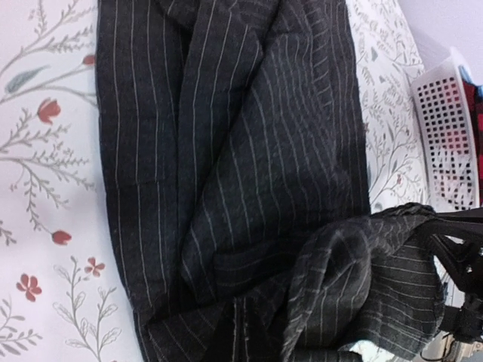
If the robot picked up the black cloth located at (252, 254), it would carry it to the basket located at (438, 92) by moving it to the right in the frame.
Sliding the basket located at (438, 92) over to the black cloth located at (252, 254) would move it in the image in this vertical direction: down.
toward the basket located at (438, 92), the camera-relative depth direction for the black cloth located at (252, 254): farther
